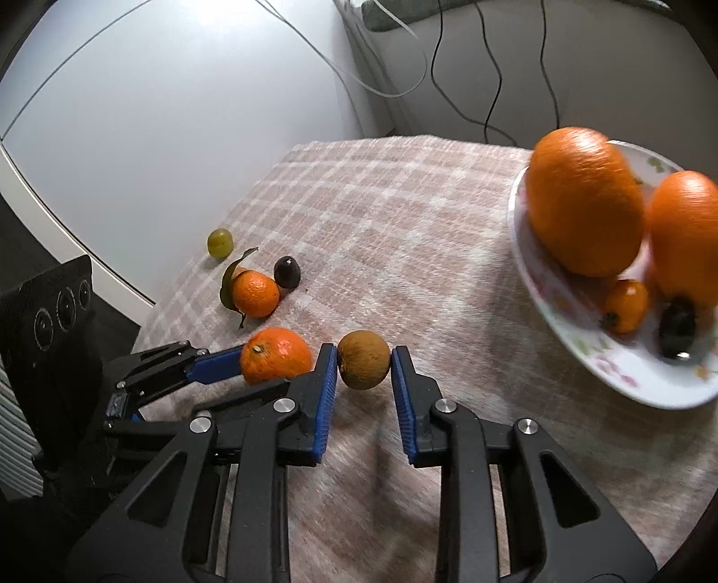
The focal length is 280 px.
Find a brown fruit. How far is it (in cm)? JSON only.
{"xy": [365, 355], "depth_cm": 12.0}
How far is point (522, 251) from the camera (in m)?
0.11
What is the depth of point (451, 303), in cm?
14.9
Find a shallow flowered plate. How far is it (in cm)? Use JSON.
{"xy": [572, 322], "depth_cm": 8.8}
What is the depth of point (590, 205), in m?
0.07
